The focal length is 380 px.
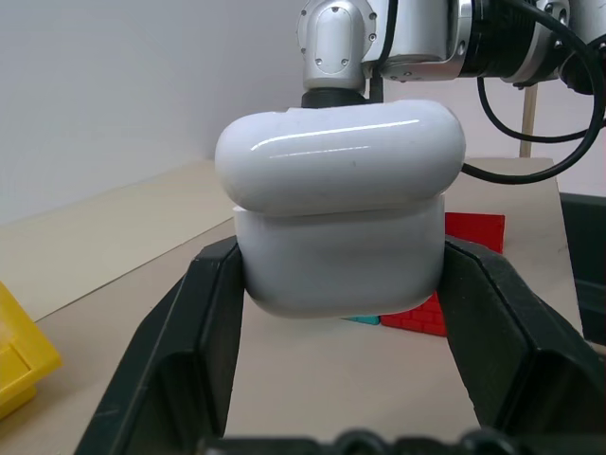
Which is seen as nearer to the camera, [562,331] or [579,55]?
[562,331]

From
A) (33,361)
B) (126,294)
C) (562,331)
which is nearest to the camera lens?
(562,331)

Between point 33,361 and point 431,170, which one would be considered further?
point 33,361

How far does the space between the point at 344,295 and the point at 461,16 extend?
9.18 inches

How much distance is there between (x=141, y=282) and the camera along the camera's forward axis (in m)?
0.34

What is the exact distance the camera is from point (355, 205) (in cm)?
7.7

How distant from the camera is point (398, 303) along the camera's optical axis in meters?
0.09

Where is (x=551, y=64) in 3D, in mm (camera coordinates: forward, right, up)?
(254, 170, 114)

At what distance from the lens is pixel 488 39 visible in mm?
245

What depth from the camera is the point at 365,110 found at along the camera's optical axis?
0.243 feet

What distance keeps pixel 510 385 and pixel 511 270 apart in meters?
0.02

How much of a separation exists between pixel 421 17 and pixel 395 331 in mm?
203

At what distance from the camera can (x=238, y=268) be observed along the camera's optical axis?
0.09 metres

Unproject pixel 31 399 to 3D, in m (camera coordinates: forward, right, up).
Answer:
(0.212, -0.158, -0.098)

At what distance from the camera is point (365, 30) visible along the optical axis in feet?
0.82

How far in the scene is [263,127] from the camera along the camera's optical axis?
0.07 meters

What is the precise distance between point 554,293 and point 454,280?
8.56 inches

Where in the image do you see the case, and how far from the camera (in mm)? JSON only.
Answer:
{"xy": [341, 228], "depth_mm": 83}
